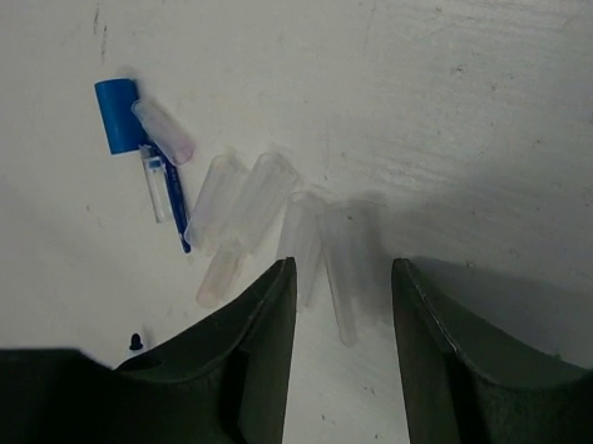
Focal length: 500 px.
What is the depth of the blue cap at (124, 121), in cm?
20.5
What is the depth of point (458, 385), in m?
0.064
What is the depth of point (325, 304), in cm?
17.4
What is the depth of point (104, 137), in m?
0.236
